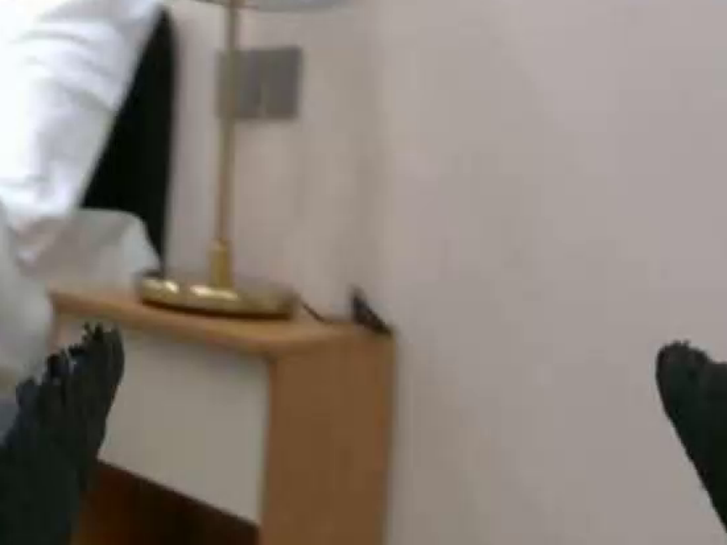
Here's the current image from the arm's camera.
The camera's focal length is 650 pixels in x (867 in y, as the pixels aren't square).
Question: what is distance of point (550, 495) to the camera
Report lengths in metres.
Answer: 0.906

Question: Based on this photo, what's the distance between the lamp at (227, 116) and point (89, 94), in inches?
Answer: 13.2

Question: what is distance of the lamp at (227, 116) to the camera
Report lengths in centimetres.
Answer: 93.7

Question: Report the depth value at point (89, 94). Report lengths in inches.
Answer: 43.9

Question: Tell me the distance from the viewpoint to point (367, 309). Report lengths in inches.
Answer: 38.4

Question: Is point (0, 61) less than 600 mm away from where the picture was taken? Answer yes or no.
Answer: No

